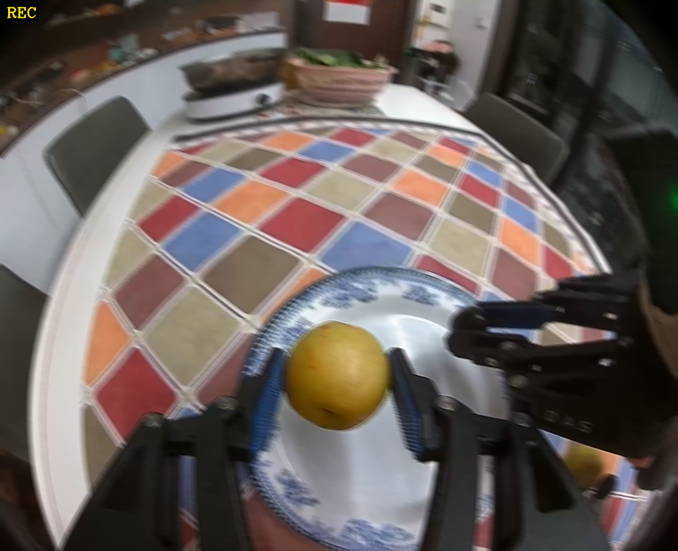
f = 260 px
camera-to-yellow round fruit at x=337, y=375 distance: 9.1 centimetres.
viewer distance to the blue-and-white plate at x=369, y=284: 20.5 centimetres.
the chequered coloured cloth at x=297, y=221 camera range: 25.9 centimetres.
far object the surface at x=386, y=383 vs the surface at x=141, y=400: The surface at x=141, y=400.
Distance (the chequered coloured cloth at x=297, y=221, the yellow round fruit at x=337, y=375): 20.0 centimetres.
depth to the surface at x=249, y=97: 40.6 centimetres.
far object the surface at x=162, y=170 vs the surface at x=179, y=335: The surface at x=162, y=170.
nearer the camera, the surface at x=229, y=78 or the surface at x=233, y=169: The surface at x=233, y=169.
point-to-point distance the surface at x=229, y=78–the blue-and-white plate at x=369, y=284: 52.4 centimetres.
